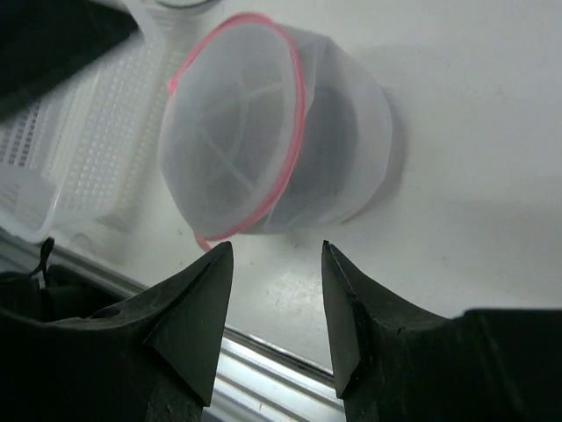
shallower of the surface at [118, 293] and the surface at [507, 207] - the surface at [507, 207]
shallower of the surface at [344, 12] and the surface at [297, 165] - the surface at [297, 165]
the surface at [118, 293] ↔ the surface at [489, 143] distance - 0.479m
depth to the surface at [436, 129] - 0.326m
